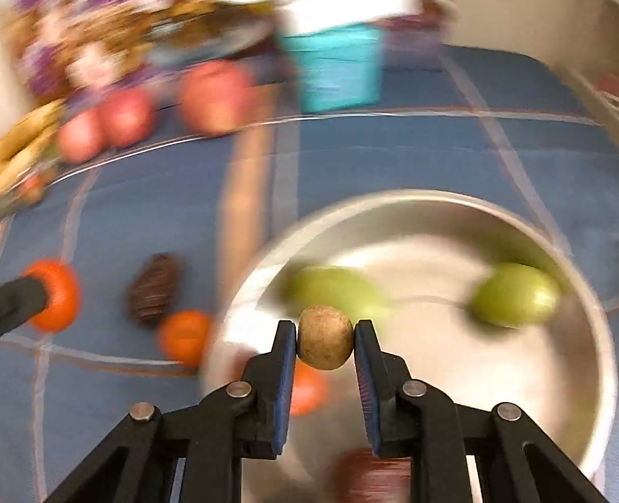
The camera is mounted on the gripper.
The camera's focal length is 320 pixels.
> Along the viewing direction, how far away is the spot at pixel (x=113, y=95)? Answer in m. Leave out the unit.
0.286
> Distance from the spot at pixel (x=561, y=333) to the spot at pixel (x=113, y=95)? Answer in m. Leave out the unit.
0.477
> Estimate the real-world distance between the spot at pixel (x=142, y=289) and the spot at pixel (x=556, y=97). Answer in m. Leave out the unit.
0.487
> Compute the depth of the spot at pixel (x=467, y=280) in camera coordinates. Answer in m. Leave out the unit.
0.184
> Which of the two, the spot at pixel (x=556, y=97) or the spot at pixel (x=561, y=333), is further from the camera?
spot at pixel (x=556, y=97)
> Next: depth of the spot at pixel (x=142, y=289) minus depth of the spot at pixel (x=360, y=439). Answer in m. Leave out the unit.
0.035
